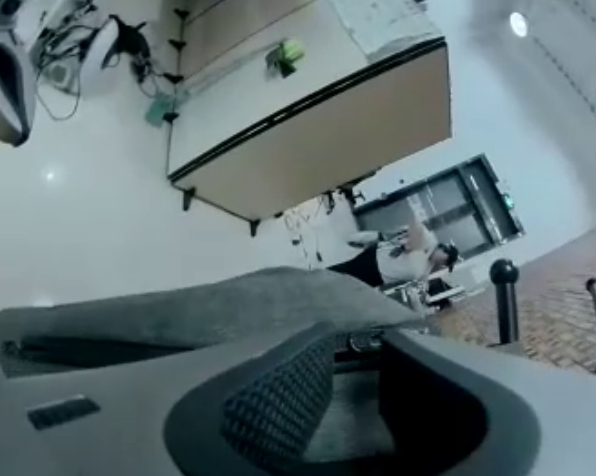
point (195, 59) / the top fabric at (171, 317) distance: 2.39 m
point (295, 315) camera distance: 0.13 m
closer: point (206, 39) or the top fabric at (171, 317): the top fabric at (171, 317)
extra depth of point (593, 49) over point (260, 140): 0.64 m
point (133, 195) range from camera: 1.44 m
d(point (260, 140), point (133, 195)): 0.76 m
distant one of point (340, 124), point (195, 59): point (195, 59)
